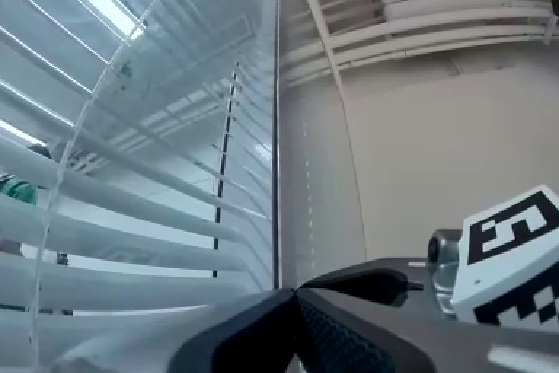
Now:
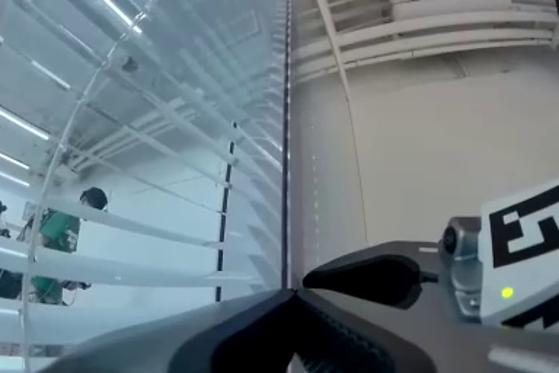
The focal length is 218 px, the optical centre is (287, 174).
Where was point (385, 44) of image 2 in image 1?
[378, 44]
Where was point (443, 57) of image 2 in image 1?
[436, 56]
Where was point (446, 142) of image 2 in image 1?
[441, 140]
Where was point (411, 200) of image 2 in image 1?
[408, 200]
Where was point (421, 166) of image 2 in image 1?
[417, 166]
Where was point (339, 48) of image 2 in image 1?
[332, 50]
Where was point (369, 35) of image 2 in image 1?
[361, 36]
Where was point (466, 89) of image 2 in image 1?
[460, 87]
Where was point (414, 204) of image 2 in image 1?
[411, 204]
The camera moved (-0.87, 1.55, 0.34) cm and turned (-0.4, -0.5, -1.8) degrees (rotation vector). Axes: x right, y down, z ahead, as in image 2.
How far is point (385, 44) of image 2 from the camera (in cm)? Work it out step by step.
In image 1: (378, 44)
Lens distortion: too large to triangulate
Depth by eye ~ 154.7 cm
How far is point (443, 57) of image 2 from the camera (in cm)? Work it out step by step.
In image 1: (436, 56)
Lens distortion: too large to triangulate
Depth by eye ~ 178.8 cm
